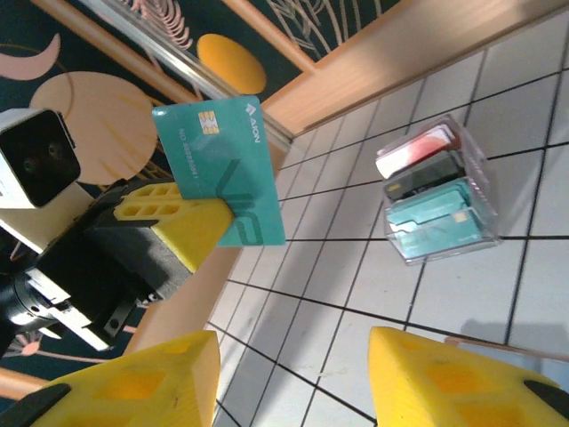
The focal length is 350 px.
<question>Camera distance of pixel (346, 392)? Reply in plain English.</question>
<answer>Around 385 millimetres.</answer>
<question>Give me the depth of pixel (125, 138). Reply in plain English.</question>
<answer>Depth: 793 millimetres.</answer>
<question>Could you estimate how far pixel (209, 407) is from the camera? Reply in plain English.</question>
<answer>Looks like 85 millimetres.</answer>
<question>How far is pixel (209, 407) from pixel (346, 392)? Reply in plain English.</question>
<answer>Roughly 345 millimetres in a straight line.</answer>
